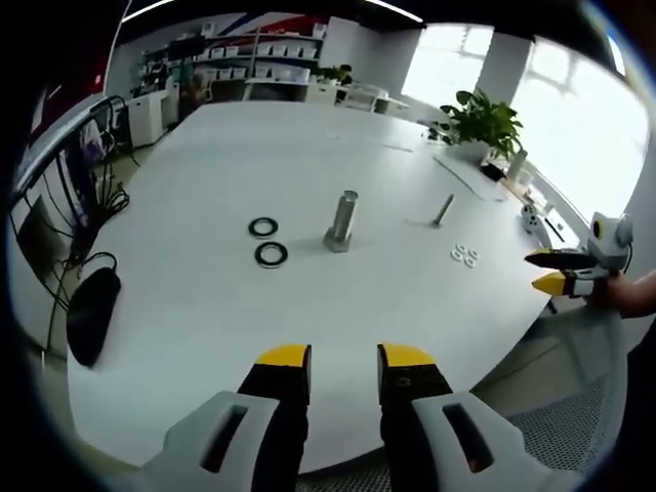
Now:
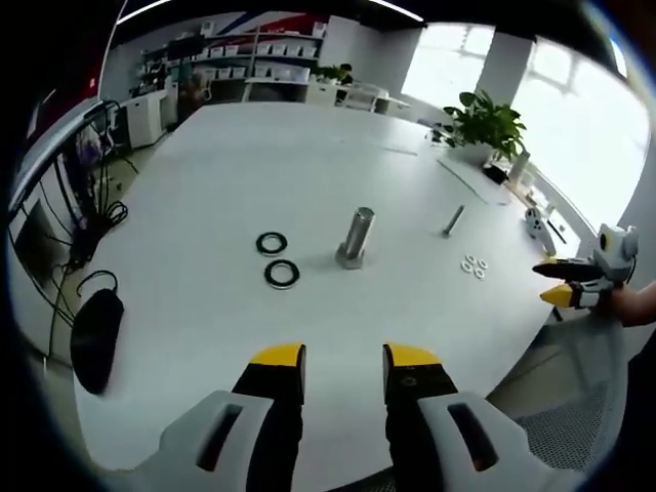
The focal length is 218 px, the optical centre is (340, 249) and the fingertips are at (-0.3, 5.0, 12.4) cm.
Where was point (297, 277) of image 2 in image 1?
[285, 258]
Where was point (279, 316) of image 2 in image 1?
[266, 294]
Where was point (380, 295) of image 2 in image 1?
[366, 277]
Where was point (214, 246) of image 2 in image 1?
[209, 230]
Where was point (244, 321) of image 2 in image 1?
[233, 298]
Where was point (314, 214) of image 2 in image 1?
[305, 202]
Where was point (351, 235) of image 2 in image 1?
[338, 218]
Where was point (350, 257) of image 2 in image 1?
[337, 240]
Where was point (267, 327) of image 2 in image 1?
[254, 304]
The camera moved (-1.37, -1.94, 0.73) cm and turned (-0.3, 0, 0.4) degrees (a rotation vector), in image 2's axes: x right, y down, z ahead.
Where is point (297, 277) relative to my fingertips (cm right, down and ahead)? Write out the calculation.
In image 1: (285, 258)
Lens distortion: small
Corrected for the turn = (285, 258) rotated by (0.3, 0, -0.4) degrees = (285, 257)
Parallax in y = 257 - 277 = -20 px
Pixels from centre = 257 - 249 = 8 px
Depth = (focal length * move down - pixels from centre * move ahead) / parallax = (218 * (-1.94) - 8 * 0.73) / (-20) = (-422.92 - 5.84) / (-20) = -428.76 / (-20) = 21.4 cm
Right of the camera = (x - centre x) * depth / focal length = (297 - 340) * 21.4 / 218 = -4.2 cm
Down from the camera = (y - centre y) * depth / focal length = (277 - 249) * 21.4 / 218 = 2.7 cm
Offset = (right, down, depth) - fingertips = (-4.2, 2.7, 21.4) - (-0.3, 5.0, 12.4) = (-3.9, -2.3, 9.0) cm
If I closed now, would that point be between the fingertips? no
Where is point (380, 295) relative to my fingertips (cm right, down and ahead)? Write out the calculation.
In image 1: (366, 277)
Lens distortion: too large to triangulate
Estimated depth: about 22.3 cm
Right of the camera: about 4.3 cm
Down from the camera: about 4.9 cm
Offset = (right, down, depth) - fingertips = (4.3, 4.9, 22.3) - (-0.3, 5.0, 12.4) = (4.6, -0.1, 9.9) cm
If I closed now, would that point be between the fingertips? no
